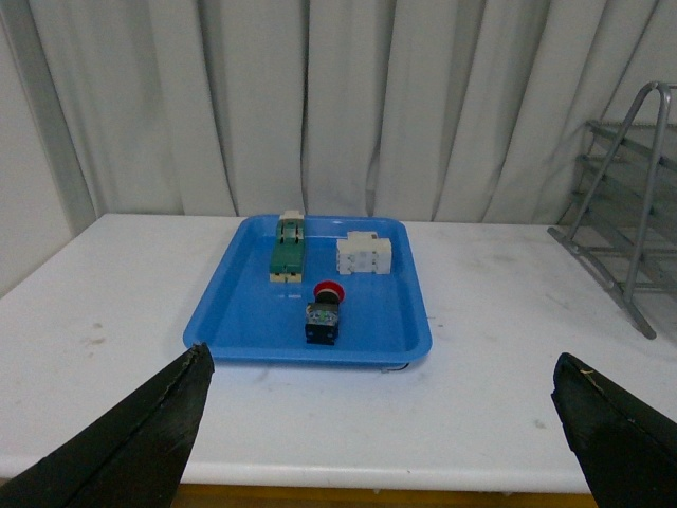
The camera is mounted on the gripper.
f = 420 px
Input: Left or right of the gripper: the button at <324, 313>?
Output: left
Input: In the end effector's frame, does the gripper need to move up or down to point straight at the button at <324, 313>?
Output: down
